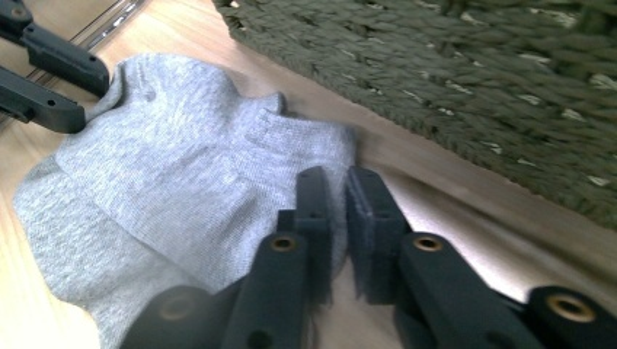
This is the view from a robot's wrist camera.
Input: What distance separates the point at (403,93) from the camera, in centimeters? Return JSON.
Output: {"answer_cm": 10.5}
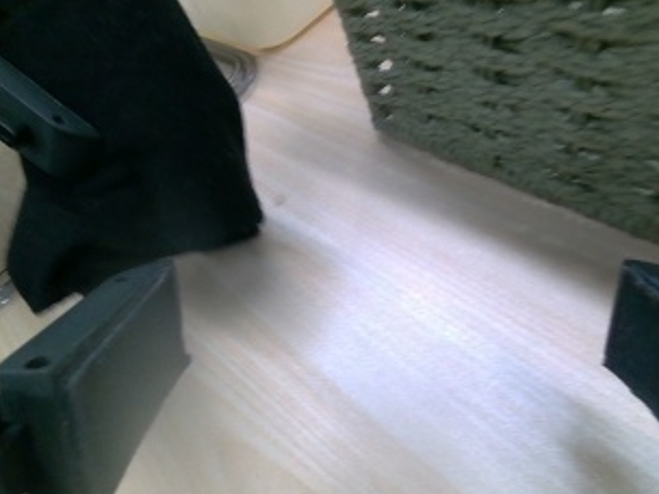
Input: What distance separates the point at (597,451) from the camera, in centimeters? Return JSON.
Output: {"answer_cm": 11.4}
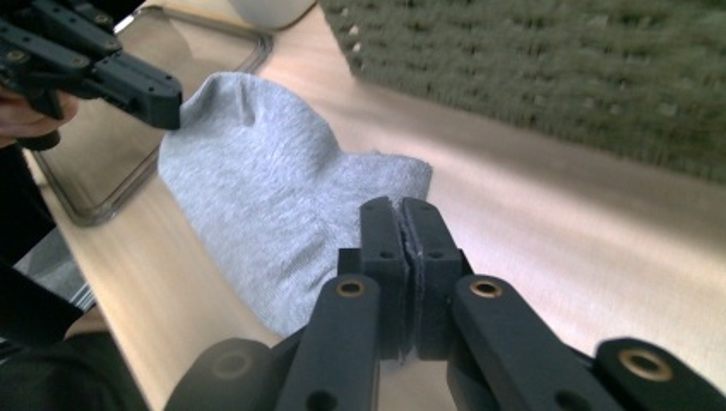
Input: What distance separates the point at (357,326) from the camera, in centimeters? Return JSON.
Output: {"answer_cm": 6.0}
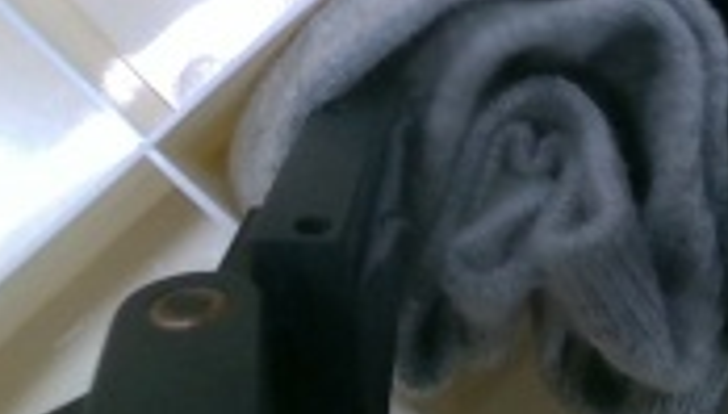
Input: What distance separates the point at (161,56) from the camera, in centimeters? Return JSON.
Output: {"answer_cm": 15.1}
